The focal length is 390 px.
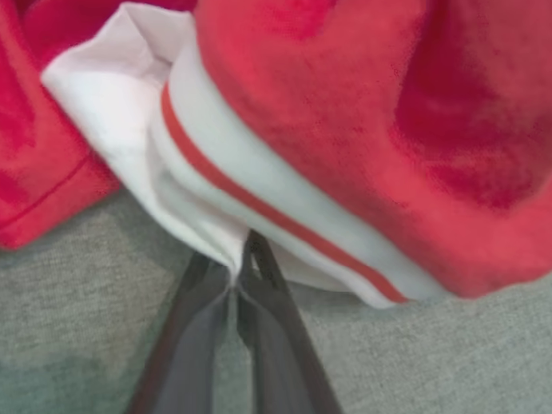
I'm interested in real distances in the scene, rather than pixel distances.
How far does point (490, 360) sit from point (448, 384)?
22mm

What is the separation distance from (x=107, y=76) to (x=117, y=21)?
0.045 feet

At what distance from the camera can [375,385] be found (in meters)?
0.116

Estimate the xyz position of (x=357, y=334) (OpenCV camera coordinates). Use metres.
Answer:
(0.024, 0.037, 0.118)

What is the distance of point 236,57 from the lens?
68 mm

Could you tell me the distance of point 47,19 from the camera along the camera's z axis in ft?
0.289

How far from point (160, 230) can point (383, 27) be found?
6.8 centimetres

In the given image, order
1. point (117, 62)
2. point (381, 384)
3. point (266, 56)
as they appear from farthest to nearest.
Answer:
point (381, 384), point (117, 62), point (266, 56)

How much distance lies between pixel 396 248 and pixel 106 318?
0.067 metres

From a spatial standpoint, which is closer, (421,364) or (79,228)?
(79,228)

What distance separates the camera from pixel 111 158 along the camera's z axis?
8.4cm

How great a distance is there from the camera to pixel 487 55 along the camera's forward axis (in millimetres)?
72

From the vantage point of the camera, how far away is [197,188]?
0.260 ft

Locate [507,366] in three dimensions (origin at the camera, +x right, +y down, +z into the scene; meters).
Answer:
(0.080, 0.055, 0.144)

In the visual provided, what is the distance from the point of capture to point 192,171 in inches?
3.03

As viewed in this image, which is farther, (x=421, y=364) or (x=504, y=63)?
(x=421, y=364)

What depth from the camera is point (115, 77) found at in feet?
0.287

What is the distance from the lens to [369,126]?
74mm

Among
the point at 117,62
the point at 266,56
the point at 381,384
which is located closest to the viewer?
the point at 266,56

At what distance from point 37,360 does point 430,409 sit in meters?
0.112

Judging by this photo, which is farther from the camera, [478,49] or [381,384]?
[381,384]

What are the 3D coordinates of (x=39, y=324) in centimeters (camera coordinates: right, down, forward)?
(-5.3, 2.6, 8.0)
